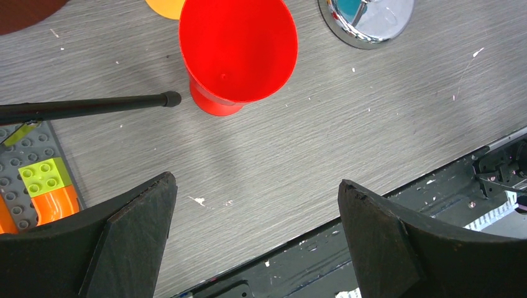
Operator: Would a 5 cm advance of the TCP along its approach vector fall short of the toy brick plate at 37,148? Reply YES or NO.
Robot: YES.
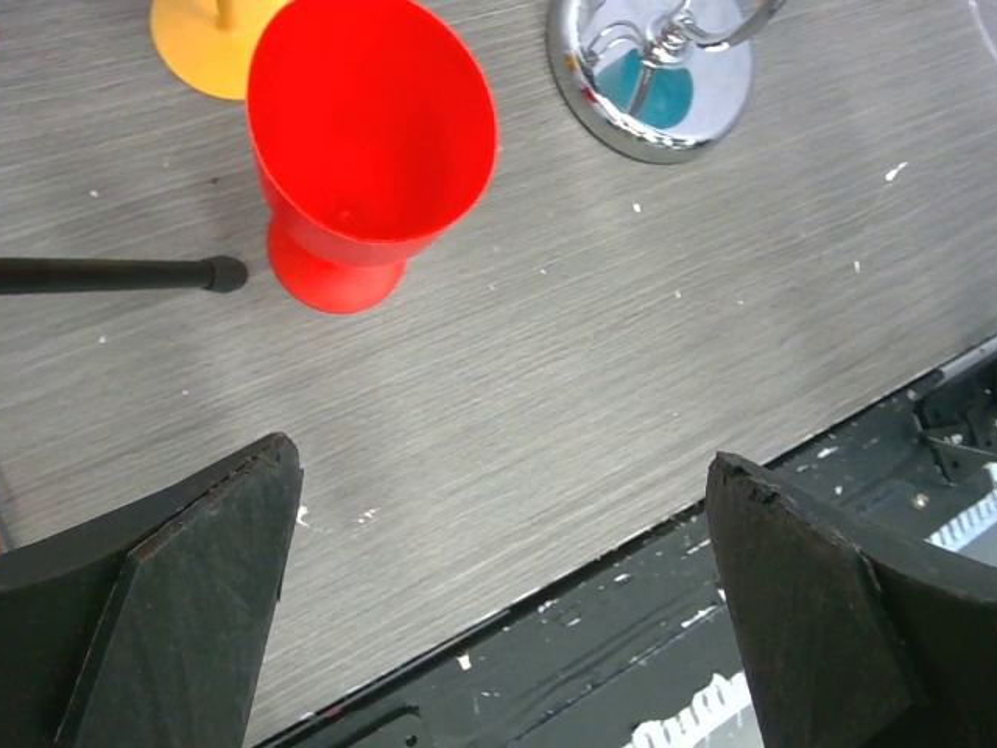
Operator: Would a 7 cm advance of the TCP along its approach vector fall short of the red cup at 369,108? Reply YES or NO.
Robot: YES.
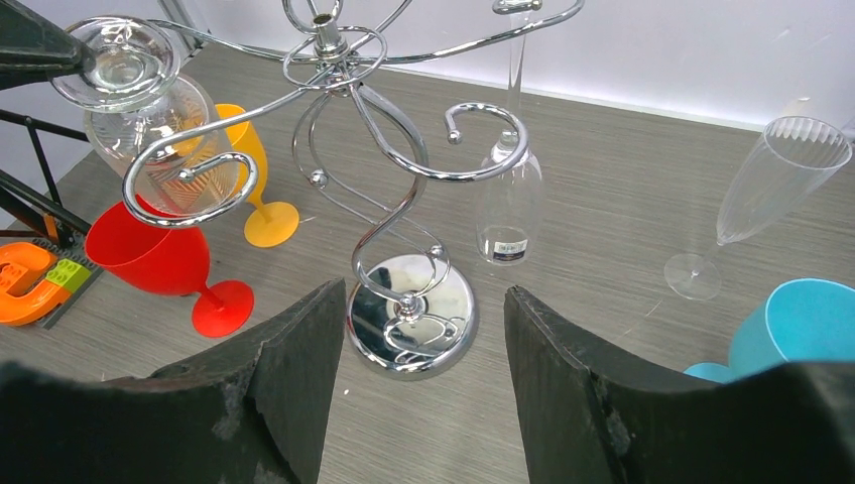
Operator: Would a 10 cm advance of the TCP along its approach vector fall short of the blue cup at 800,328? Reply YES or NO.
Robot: NO.
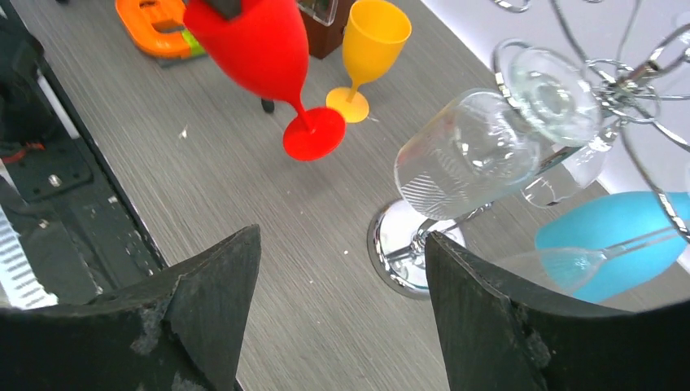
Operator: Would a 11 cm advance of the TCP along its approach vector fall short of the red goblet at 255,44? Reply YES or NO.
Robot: YES.
